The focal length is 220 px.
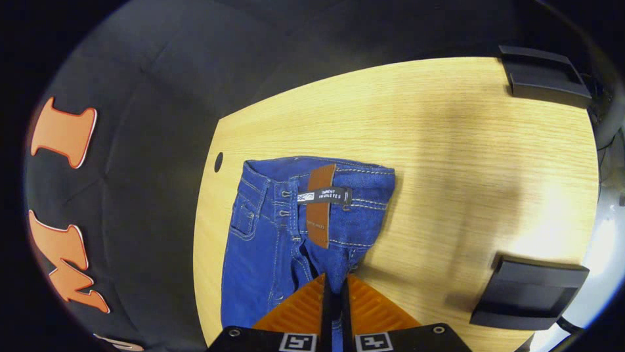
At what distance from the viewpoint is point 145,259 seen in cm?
45.4

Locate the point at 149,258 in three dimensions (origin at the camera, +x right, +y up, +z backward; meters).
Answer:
(-0.507, -0.256, -0.467)

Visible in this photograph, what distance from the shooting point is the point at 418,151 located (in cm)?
16.0

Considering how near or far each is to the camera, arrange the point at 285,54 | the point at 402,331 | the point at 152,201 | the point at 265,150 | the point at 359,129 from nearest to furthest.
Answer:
the point at 402,331 → the point at 359,129 → the point at 265,150 → the point at 152,201 → the point at 285,54

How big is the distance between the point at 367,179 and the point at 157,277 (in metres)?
0.73

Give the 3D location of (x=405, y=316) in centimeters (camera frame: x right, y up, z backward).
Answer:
(4.5, -7.7, -7.7)

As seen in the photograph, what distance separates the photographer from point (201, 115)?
1.867 ft

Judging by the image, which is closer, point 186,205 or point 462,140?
point 462,140

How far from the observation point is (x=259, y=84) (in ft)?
2.29

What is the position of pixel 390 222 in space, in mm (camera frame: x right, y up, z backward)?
(63, -41, -162)

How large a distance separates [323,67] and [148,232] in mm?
822

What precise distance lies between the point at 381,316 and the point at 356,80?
0.861 feet

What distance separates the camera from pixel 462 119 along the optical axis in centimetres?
13.7

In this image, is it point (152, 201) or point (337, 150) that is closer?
point (337, 150)

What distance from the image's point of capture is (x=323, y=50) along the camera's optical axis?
63.4cm

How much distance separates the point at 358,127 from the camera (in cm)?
21.3

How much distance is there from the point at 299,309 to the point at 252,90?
2.526 ft

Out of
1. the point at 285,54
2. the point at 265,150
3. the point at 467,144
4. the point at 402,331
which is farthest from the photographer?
the point at 285,54

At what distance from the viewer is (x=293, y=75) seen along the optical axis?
693 mm

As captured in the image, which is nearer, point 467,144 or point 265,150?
point 467,144

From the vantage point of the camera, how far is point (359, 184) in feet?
0.55

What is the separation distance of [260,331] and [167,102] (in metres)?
0.62

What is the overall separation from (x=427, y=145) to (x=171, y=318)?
95.6 centimetres
